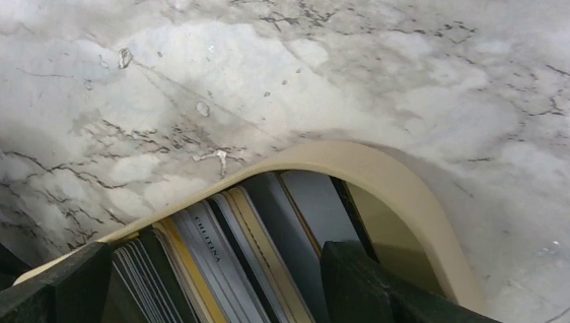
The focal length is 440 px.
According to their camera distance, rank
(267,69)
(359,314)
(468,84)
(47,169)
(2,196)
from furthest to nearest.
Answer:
1. (2,196)
2. (47,169)
3. (267,69)
4. (468,84)
5. (359,314)

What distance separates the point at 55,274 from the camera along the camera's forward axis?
0.337ft

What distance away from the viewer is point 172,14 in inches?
6.50

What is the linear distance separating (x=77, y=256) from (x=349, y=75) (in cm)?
10.0

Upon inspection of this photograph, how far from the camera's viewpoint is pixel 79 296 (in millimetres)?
110

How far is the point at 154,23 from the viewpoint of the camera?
169 millimetres

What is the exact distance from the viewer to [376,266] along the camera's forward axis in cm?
11.8

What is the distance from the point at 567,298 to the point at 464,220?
3.6 cm

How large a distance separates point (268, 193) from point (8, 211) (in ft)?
0.559

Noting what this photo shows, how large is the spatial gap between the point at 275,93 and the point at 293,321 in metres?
0.084

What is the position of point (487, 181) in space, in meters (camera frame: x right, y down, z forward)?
(0.060, 0.006, 0.137)

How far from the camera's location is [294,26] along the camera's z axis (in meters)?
0.149

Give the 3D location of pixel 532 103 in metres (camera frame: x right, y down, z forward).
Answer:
(0.067, -0.016, 0.129)

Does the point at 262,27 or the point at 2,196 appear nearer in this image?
the point at 262,27

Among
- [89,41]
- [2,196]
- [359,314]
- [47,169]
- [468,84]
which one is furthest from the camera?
[2,196]

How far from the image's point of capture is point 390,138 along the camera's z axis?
14.5cm

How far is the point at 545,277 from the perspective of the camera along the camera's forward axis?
13.7cm

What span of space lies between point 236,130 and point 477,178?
0.269 feet

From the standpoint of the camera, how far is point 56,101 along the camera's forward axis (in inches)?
7.81

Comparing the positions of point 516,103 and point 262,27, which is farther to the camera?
point 262,27

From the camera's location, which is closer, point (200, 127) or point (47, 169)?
point (200, 127)

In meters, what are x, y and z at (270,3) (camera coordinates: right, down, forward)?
(-0.005, -0.052, 0.151)

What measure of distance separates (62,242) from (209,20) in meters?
0.142
